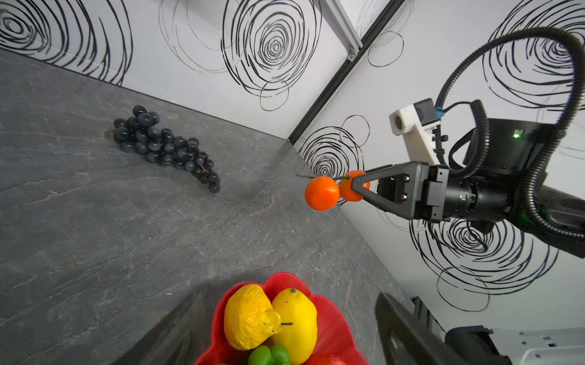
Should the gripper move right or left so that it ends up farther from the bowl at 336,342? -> Left.
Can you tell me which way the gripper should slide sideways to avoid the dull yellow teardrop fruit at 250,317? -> Right.
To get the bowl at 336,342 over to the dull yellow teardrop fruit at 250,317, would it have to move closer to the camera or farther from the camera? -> Closer.
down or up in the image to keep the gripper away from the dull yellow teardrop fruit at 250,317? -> Up.
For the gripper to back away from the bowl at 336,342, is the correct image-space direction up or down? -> Up.
